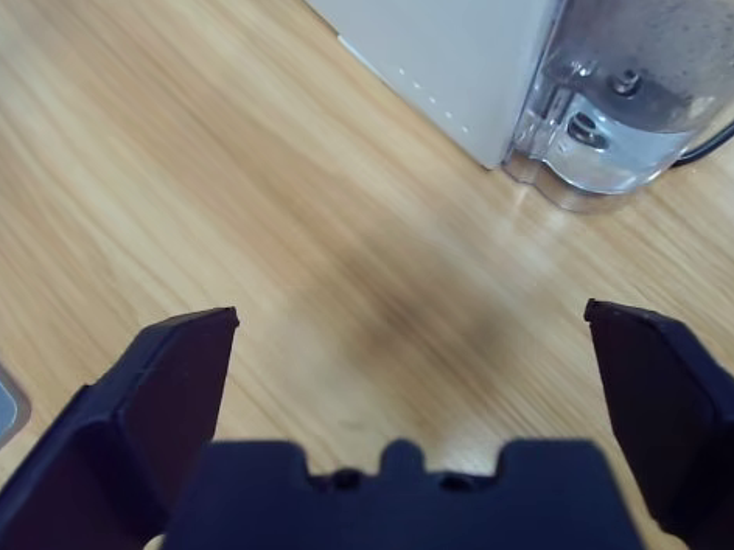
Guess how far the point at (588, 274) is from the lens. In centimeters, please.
24.4 cm from the camera.
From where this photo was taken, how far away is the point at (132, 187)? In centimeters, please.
Estimated at 28.7 cm.
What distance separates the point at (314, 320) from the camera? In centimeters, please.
It's about 25.4 cm away.
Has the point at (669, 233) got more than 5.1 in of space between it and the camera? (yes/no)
Yes
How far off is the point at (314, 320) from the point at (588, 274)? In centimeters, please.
Just about 15.1 cm.
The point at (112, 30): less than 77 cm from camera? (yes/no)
Yes
